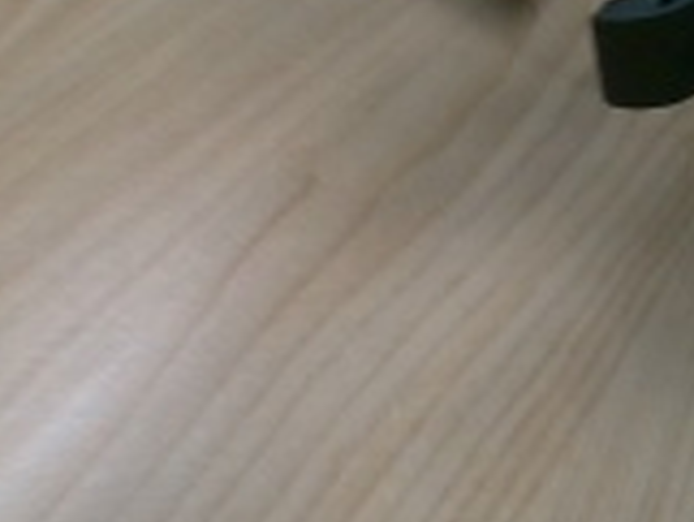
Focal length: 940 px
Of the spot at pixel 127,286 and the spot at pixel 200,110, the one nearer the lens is the spot at pixel 127,286.
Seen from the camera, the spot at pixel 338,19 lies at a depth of 27.9 cm.
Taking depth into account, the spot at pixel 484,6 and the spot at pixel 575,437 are 15.5 cm apart.
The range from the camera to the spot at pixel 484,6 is 31.1 cm.
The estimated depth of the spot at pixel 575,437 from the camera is 21.1 cm.
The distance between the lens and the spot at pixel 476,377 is 21.2 cm.
